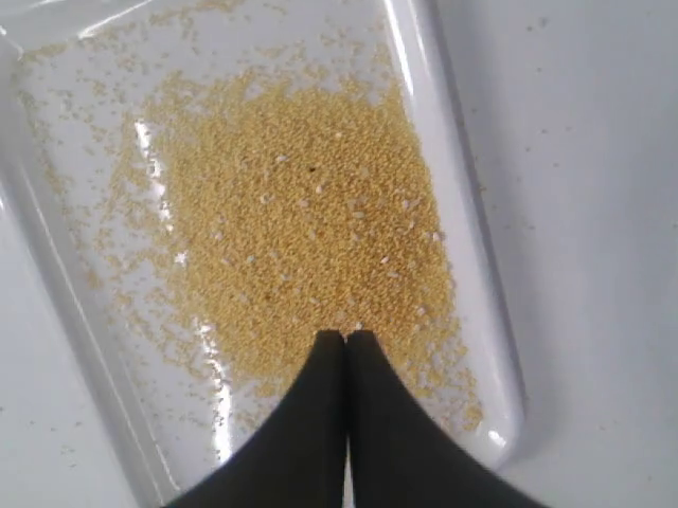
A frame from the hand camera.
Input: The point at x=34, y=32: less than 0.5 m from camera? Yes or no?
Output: Yes.
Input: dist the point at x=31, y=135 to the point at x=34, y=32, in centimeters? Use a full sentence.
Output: As the crow flies, the point at x=31, y=135 to the point at x=34, y=32 is 4 cm.
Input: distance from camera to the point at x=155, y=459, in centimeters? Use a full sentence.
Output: The z-distance from the camera to the point at x=155, y=459 is 26 cm.
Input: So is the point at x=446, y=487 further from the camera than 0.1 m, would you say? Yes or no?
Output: No.
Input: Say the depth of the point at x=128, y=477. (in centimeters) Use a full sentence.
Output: The point at x=128, y=477 sits 26 cm from the camera.
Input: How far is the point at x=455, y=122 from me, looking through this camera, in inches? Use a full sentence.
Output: Measured from the camera, the point at x=455, y=122 is 9 in away.
